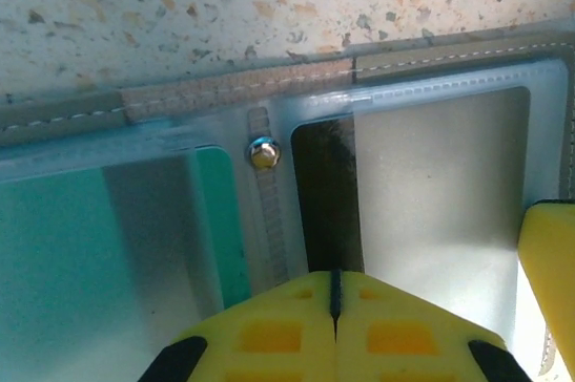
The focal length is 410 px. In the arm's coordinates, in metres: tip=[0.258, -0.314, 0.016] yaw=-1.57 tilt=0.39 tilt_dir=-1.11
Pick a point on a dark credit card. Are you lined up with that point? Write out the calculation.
Dark credit card: at (326, 197)
Spot straight below the gripper: (336, 294)
Offset right in the picture ≈ -0.001 m
Offset up in the picture ≈ 0.024 m
Picture right, in the arm's axes = (cos(yaw), sin(yaw)) = (cos(-1.57), sin(-1.57)) = (0.001, -1.000)
Picture up, in the arm's axes = (-sin(yaw), cos(yaw)) = (1.000, 0.001)
Move = offset right × picture right + offset up × picture up = -0.001 × (0.001, -1.000) + 0.024 × (1.000, 0.001) = (0.024, 0.001) m
Target = tip + move = (0.258, -0.314) + (0.024, 0.001) = (0.282, -0.313) m
Distance to move = √(0.024² + 0.001²) = 0.024 m
Lined up (within 0.02 m)? 0.024 ≥ 0.02, so no
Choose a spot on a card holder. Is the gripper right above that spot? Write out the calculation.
Card holder: at (456, 62)
Spot straight below the gripper: (336, 294)
Offset right in the picture ≈ 0.031 m
Offset up in the picture ≈ 0.050 m
Picture right, in the arm's axes = (cos(yaw), sin(yaw)) = (cos(-1.57), sin(-1.57)) = (0.001, -1.000)
Picture up, in the arm's axes = (-sin(yaw), cos(yaw)) = (1.000, 0.001)
Move = offset right × picture right + offset up × picture up = 0.031 × (0.001, -1.000) + 0.050 × (1.000, 0.001) = (0.050, -0.031) m
Target = tip + move = (0.258, -0.314) + (0.050, -0.031) = (0.308, -0.345) m
Distance to move = √(0.050² + (-0.031)²) = 0.059 m
Lined up (within 0.02 m)? 0.059 ≥ 0.02, so no
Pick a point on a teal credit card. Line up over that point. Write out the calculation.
Teal credit card: at (58, 239)
Spot straight below the gripper: (336, 294)
Offset right in the picture ≈ -0.052 m
Offset up in the picture ≈ 0.023 m
Picture right, in the arm's axes = (cos(yaw), sin(yaw)) = (cos(-1.57), sin(-1.57)) = (0.001, -1.000)
Picture up, in the arm's axes = (-sin(yaw), cos(yaw)) = (1.000, 0.001)
Move = offset right × picture right + offset up × picture up = -0.052 × (0.001, -1.000) + 0.023 × (1.000, 0.001) = (0.023, 0.052) m
Target = tip + move = (0.258, -0.314) + (0.023, 0.052) = (0.281, -0.262) m
Distance to move = √(0.023² + 0.052²) = 0.057 m
Lined up before the move (within 0.02 m)? 0.057 ≥ 0.02, so no
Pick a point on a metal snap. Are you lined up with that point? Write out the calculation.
Metal snap: at (264, 151)
Spot straight below the gripper: (336, 294)
Offset right in the picture ≈ -0.014 m
Offset up in the picture ≈ 0.035 m
Picture right, in the arm's axes = (cos(yaw), sin(yaw)) = (cos(-1.57), sin(-1.57)) = (0.001, -1.000)
Picture up, in the arm's axes = (-sin(yaw), cos(yaw)) = (1.000, 0.001)
Move = offset right × picture right + offset up × picture up = -0.014 × (0.001, -1.000) + 0.035 × (1.000, 0.001) = (0.035, 0.014) m
Target = tip + move = (0.258, -0.314) + (0.035, 0.014) = (0.293, -0.300) m
Distance to move = √(0.035² + 0.014²) = 0.038 m
Lined up (within 0.02 m)? 0.038 ≥ 0.02, so no
